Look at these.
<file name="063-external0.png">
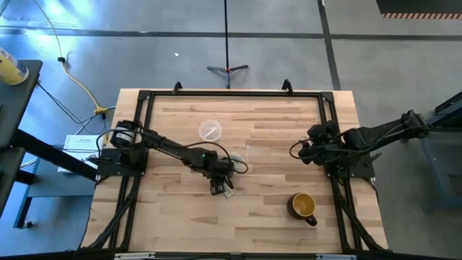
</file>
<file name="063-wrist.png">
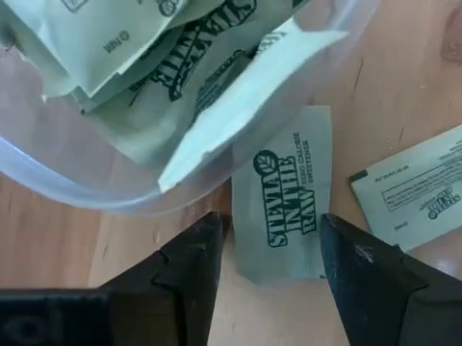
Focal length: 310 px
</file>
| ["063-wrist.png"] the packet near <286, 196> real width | 1.3 inches |
